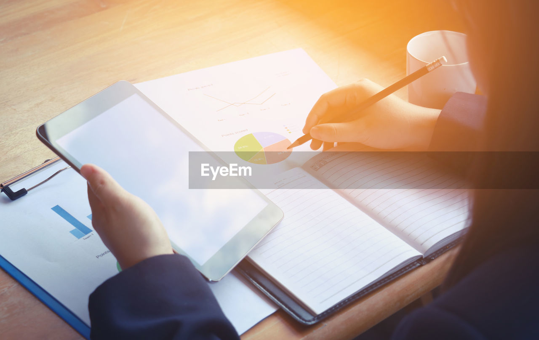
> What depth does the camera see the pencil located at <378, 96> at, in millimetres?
608 millimetres from the camera.
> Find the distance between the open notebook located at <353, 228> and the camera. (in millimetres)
Depth: 530 millimetres.
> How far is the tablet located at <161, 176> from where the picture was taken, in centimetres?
Approximately 52.8 centimetres.
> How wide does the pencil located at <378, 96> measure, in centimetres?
Roughly 0.6 centimetres.
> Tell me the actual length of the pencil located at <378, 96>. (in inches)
It comes to about 7.2 inches.
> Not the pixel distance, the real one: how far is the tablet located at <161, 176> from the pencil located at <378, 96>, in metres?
Just about 0.233 metres.
